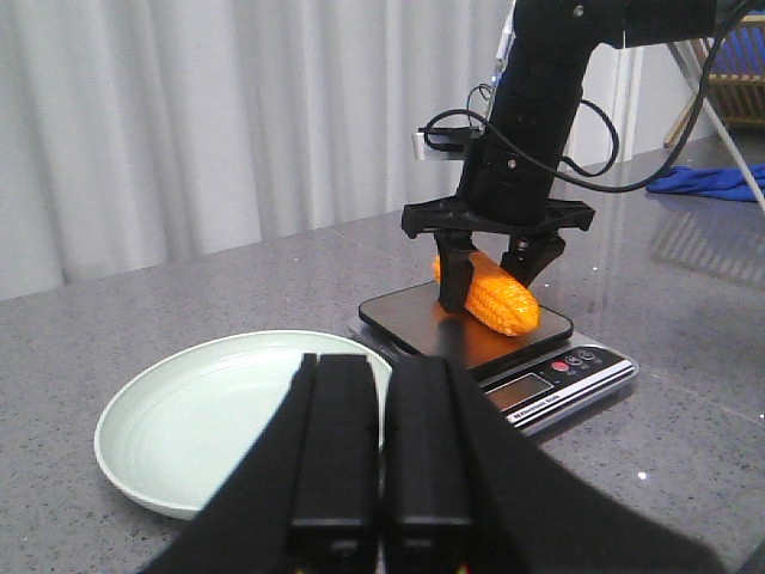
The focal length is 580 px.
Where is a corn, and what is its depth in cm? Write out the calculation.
Pixel: (497, 301)
Endpoints: (472, 278), (532, 329)
Size in pixels = √((532 - 472)² + (329 - 278)²) = 79 px
Physical size ≈ 6.4 cm
Distance = focal length · physical size / size in pixels = 580 · 6.4 / 79 = 47.0 cm
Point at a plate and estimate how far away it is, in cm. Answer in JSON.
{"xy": [184, 421], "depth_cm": 42.0}
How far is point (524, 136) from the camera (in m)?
0.410
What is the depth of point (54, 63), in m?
0.622
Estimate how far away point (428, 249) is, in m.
0.764
